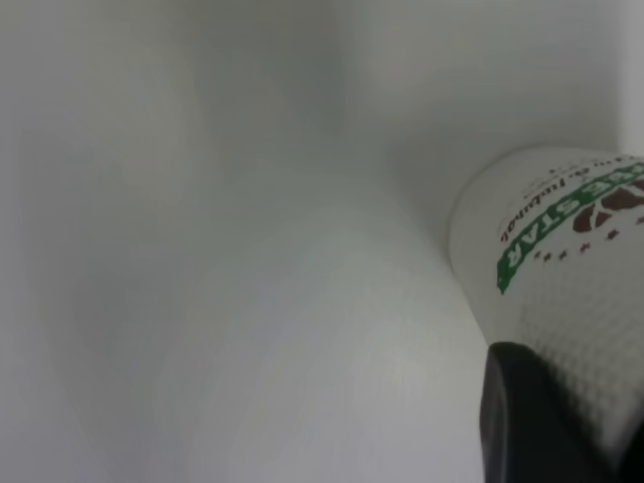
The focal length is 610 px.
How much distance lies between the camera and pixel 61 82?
0.18 m

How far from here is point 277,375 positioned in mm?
222

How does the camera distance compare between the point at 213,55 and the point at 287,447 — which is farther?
the point at 287,447

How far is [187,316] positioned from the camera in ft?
0.69

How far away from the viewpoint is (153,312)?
0.21 metres

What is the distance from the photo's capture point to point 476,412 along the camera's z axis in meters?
0.24

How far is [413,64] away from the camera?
194mm

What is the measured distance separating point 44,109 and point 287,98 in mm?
72

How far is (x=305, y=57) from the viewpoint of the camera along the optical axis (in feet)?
0.62

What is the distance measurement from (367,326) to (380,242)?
0.03 m

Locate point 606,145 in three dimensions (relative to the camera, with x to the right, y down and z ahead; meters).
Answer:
(0.093, -0.035, 0.209)

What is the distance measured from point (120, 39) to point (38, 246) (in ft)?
0.23

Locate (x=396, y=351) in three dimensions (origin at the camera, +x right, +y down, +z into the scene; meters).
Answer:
(0.025, 0.038, 0.225)

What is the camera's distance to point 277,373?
0.22 meters

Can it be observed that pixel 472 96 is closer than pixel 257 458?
Yes

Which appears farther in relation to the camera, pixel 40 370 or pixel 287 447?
pixel 287 447

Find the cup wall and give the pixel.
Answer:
(573, 262)

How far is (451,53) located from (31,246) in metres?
0.15
